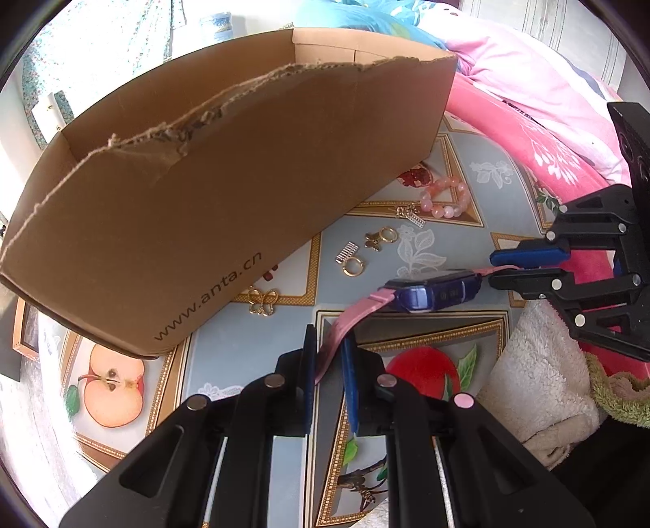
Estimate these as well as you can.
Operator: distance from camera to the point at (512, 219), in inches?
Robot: 7.1 in
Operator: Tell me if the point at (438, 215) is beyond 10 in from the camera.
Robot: No
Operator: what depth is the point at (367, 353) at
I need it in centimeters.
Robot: 9.9 cm
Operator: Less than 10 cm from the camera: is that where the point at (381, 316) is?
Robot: No
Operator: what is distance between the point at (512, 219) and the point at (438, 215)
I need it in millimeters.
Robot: 86 mm
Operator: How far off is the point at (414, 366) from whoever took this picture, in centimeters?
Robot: 12.4 cm
